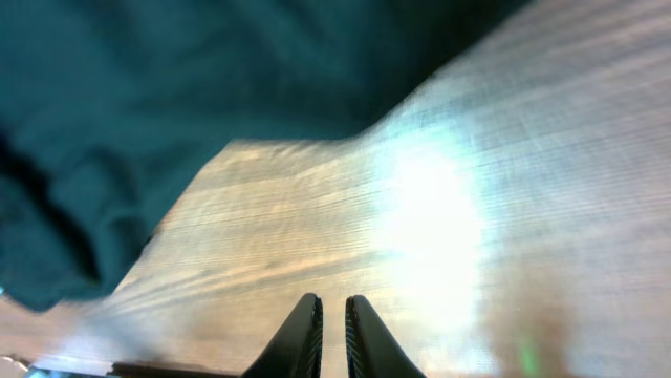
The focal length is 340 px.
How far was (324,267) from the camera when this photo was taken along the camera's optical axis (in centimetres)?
26.5

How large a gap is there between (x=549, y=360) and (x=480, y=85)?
0.759 ft

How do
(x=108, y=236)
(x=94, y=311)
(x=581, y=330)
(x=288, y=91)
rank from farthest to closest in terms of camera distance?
(x=94, y=311) → (x=108, y=236) → (x=581, y=330) → (x=288, y=91)

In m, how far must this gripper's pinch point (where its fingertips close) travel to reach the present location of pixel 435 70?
0.116

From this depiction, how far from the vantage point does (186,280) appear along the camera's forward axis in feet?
1.120

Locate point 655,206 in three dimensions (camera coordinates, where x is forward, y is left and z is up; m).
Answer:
(0.163, -0.157, -0.009)

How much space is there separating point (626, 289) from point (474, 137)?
0.137m

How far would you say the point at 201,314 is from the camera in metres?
0.379

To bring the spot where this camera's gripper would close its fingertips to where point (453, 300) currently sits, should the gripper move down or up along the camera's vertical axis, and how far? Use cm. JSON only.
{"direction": "down", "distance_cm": 4.8}

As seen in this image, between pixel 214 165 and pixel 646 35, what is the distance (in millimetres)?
227

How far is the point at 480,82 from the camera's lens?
151mm

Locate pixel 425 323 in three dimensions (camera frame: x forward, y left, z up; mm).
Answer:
(275, -75, -110)

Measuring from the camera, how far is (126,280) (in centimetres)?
38.2

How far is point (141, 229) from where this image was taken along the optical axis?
302mm

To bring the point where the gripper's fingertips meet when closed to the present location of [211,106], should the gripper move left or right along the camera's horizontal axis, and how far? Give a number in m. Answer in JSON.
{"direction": "left", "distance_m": 0.071}

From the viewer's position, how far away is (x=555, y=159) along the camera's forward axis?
16.3cm

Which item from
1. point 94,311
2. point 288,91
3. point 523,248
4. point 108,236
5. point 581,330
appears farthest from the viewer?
point 94,311

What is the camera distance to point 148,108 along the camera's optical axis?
0.213 m

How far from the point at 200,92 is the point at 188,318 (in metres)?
0.306

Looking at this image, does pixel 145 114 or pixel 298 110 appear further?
pixel 145 114

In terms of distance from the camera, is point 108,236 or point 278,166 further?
point 108,236

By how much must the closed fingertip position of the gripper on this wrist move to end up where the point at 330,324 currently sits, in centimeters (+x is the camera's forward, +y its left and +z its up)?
(22.2, 0.1, -9.3)

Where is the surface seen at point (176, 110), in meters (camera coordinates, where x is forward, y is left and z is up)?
(0.208, 0.096, 0.047)

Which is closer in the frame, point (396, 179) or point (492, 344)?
point (396, 179)

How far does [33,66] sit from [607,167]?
33.7cm

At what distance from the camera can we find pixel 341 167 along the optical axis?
202mm

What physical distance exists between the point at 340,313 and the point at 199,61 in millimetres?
228
